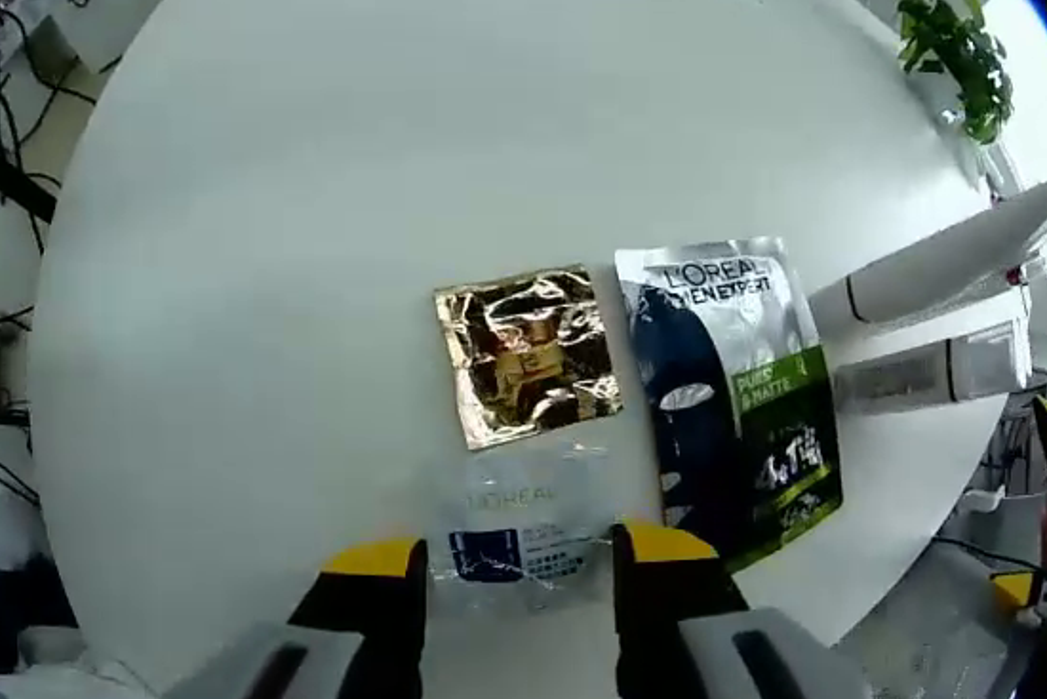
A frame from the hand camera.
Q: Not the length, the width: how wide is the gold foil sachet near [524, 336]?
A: I'd put it at 6.1 cm.
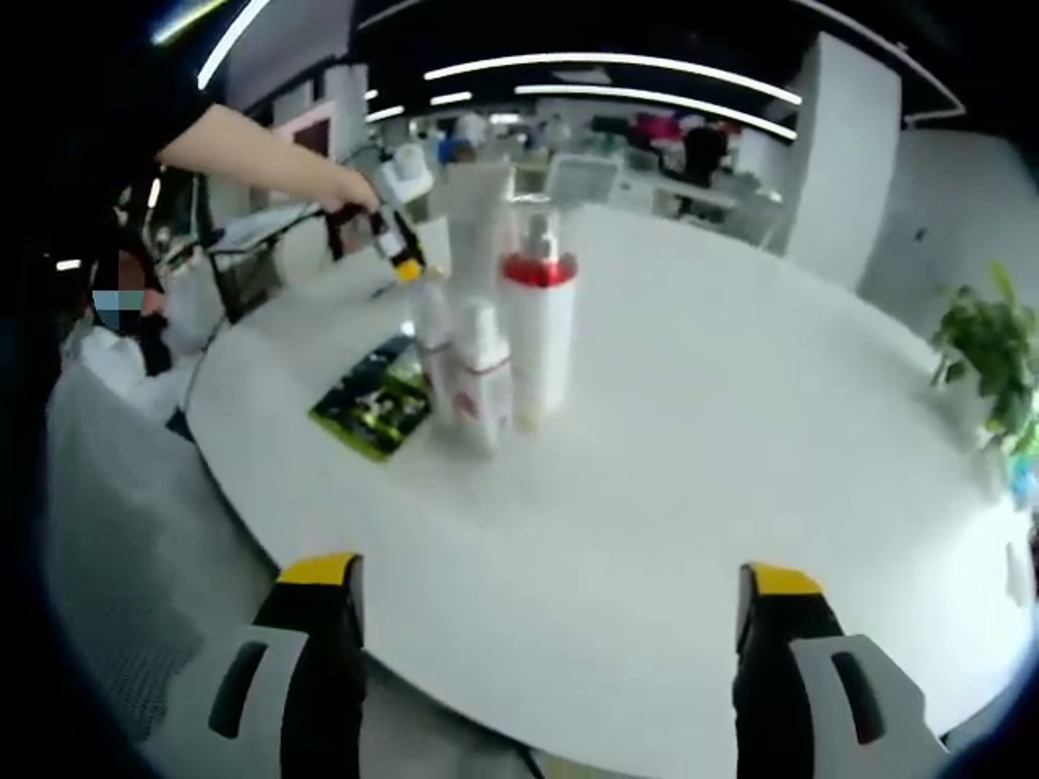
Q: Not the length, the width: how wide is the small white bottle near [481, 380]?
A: I'd put it at 3.3 cm.
